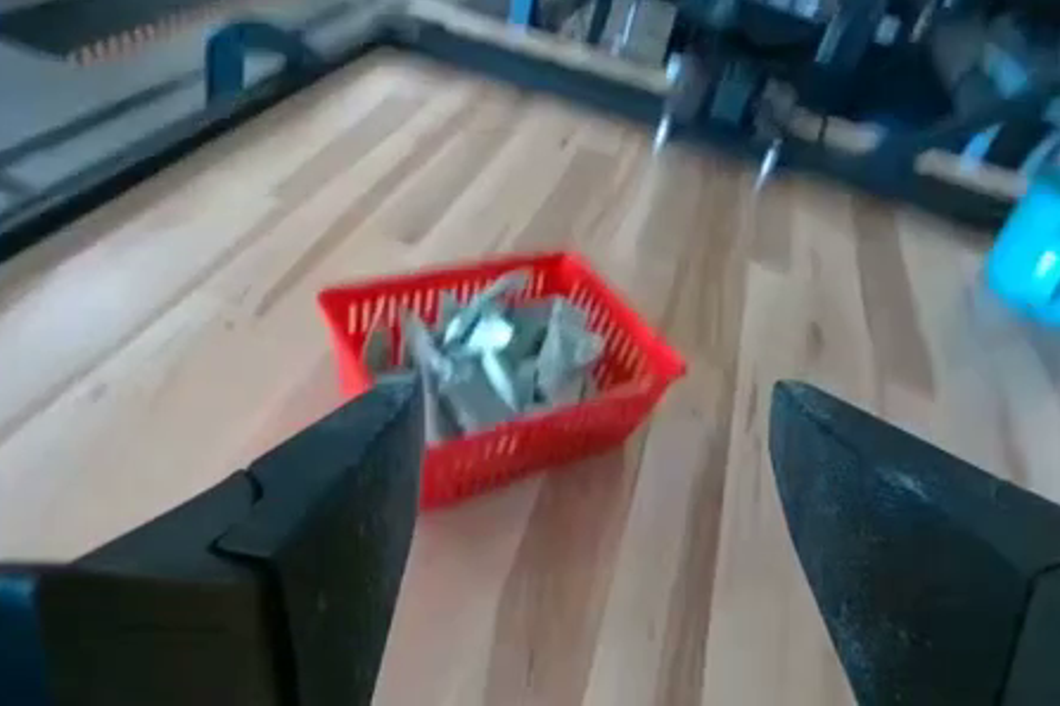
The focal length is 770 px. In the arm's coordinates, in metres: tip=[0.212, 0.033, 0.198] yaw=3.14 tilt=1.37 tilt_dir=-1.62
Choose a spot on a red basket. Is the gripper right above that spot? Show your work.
Red basket: pixel (541, 441)
Going straight down, the gripper lands: below the image
Gap right in the image ≈ 0.025 m
Gap up in the image ≈ 0.180 m
Image right, in the arm's axes = (cos(yaw), sin(yaw)) = (cos(3.14), sin(3.14)) = (-1.000, 0.002)
Image up, in the arm's axes = (-sin(yaw), cos(yaw)) = (-0.002, -1.000)
Move = gap right * image right + gap up * image up = 0.025 * (-1.000, 0.002) + 0.180 * (-0.002, -1.000) = (-0.025, -0.180) m
Target = tip + move = (0.212, 0.033) + (-0.025, -0.180) = (0.187, -0.147) m
Length of the move = sqrt((-0.025)^2 + (-0.180)^2) = 0.182 m
Lined up (within 0.02 m)? 0.182 >= 0.02, so no
